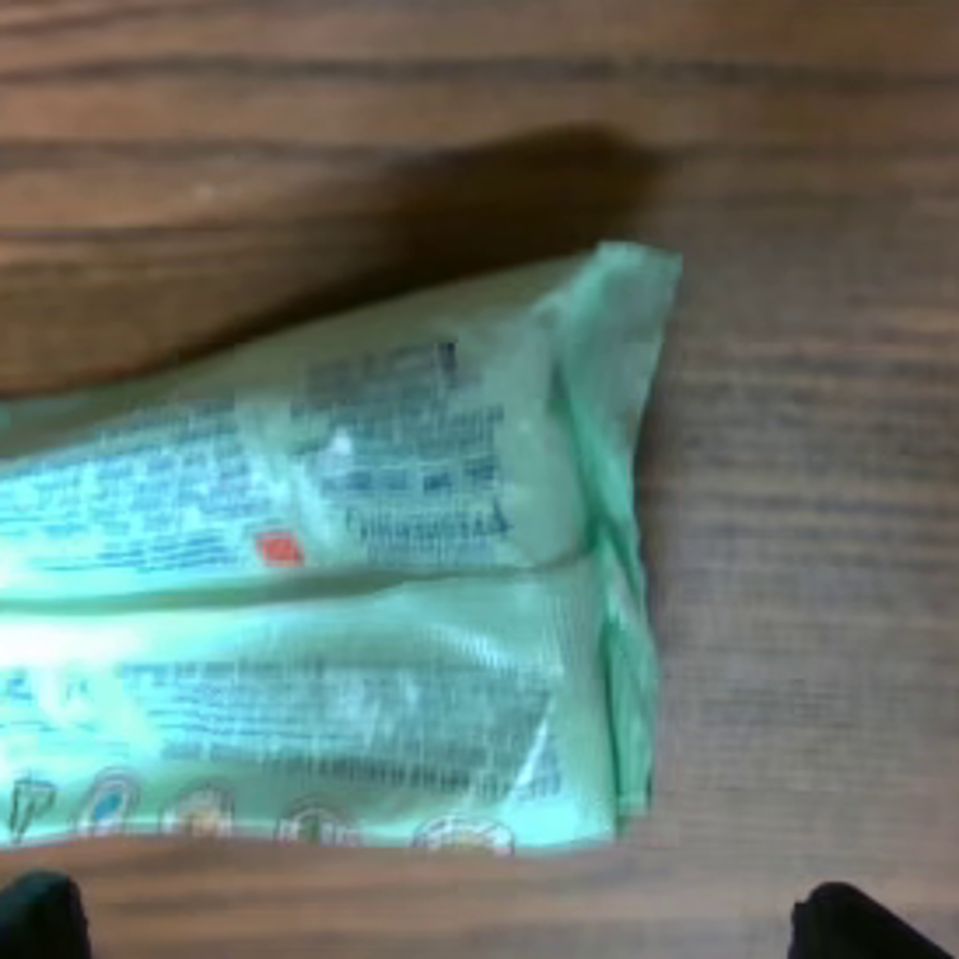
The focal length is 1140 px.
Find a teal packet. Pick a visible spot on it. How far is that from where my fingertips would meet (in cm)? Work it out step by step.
Where the fingertips would meet: at (446, 936), depth ~ 9.5 cm
Teal packet: at (236, 589), depth ~ 14.0 cm
Ahead = object depth - fingertip depth = 14.0 - 9.5 = 4.5 cm
Right of the fingertips ~ -2.6 cm
Down from the fingertips ~ -2.6 cm
Total distance = sqrt(ahead**2 + right**2 + down**2) = sqrt(4.5**2 + (-2.6)**2 + (-2.6)**2) = 5.8 cm
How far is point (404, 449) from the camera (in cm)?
12.3
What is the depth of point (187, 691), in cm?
15.1
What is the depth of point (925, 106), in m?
0.119
